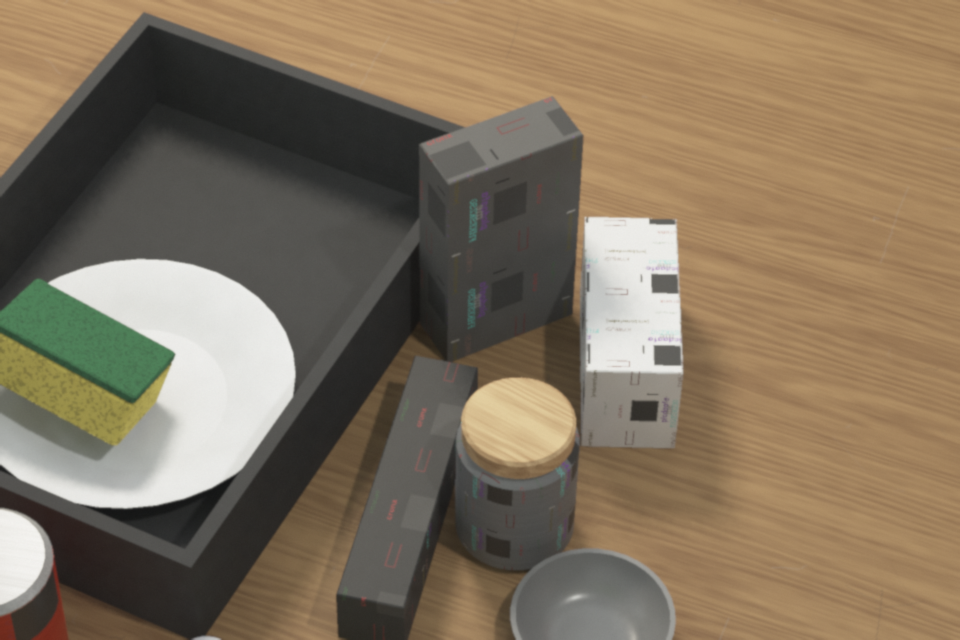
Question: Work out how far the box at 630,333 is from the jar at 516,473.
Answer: roughly 0.14m

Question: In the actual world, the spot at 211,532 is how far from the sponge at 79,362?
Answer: roughly 0.15m

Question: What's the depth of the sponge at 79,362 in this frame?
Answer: roughly 1.55m

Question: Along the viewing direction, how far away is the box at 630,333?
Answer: roughly 1.57m

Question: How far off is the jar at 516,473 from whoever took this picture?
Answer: roughly 1.47m

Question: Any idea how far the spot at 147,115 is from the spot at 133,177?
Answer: roughly 0.06m

